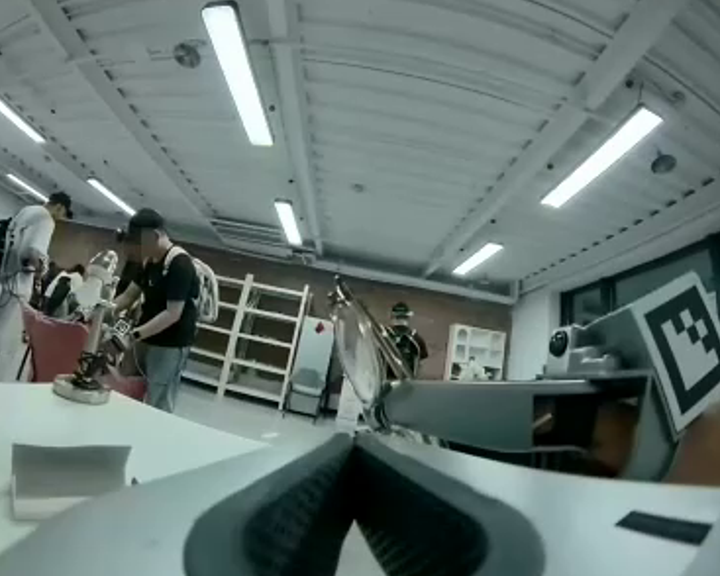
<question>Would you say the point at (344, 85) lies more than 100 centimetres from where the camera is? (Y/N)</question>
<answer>Y</answer>
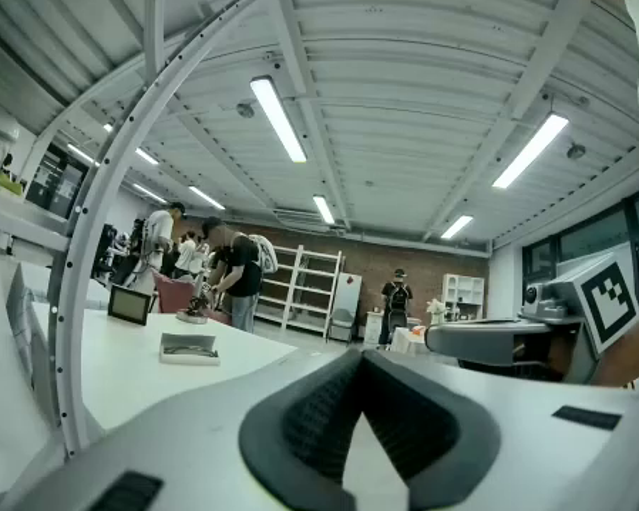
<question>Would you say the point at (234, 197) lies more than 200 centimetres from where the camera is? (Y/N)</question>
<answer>Y</answer>
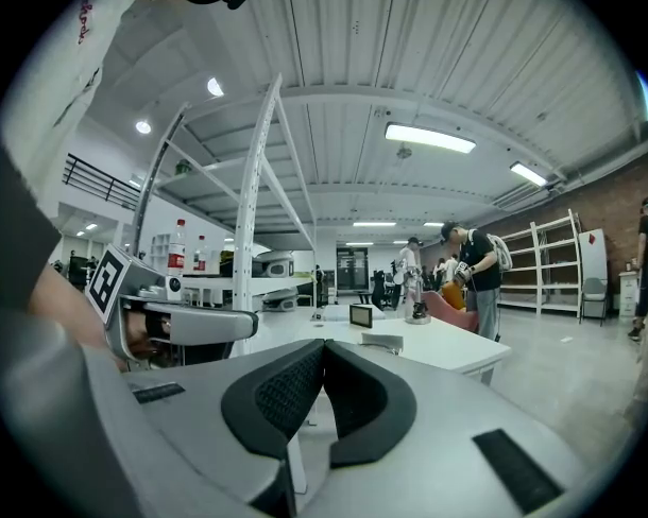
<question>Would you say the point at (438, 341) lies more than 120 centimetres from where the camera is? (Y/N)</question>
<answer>N</answer>
